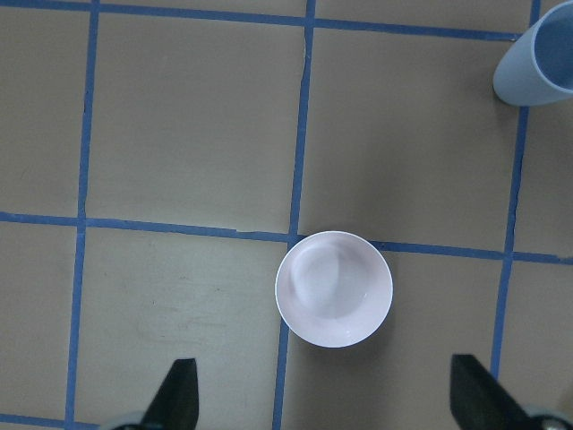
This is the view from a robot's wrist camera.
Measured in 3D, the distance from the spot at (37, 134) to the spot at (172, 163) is 159 mm.
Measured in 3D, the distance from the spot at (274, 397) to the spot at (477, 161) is 353 mm.
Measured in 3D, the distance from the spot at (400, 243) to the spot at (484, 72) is 211 mm.
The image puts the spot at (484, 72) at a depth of 459 mm.
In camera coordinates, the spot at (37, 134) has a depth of 474 mm.
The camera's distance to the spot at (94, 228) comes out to 476 mm.
